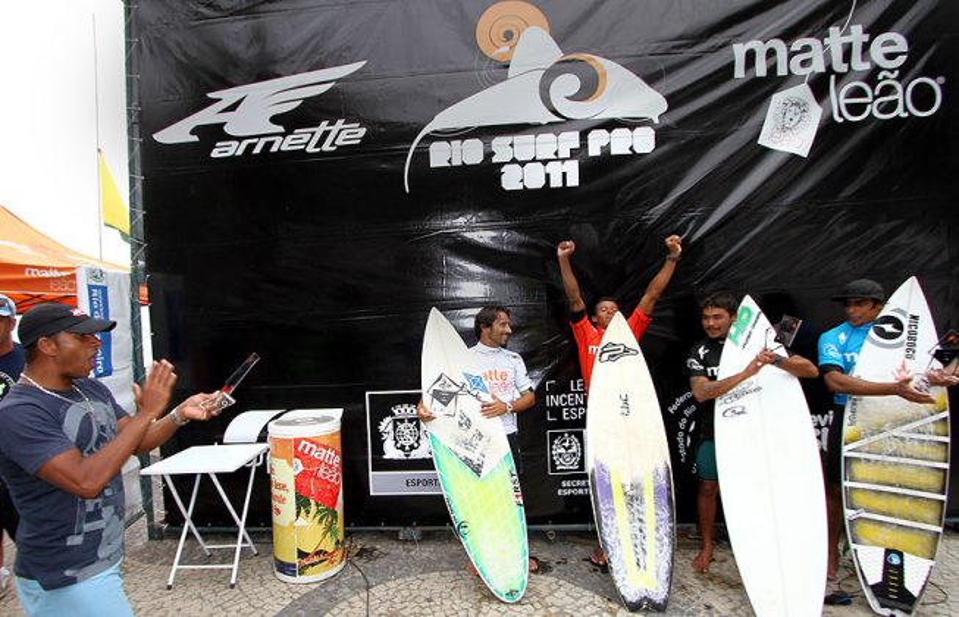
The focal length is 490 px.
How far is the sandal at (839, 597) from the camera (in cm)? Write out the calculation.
Endpoints: (824, 597), (852, 597)
True span ≈ 13.9 cm
Span in the image = 852 - 824 = 28 px
Distance = focal length · true span / span in the image = 490 · 13.9 / 28 = 243.2 cm
